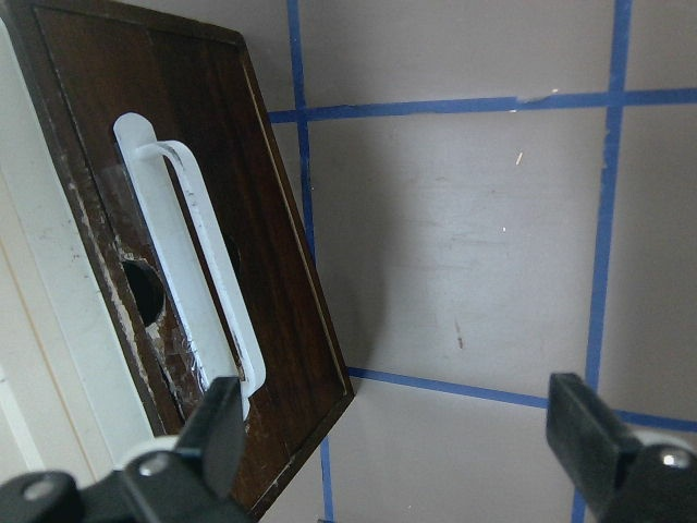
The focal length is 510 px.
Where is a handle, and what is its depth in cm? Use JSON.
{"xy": [142, 149], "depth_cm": 29.4}
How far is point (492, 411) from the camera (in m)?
0.44
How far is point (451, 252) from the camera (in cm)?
41.2
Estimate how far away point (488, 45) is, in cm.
36.0
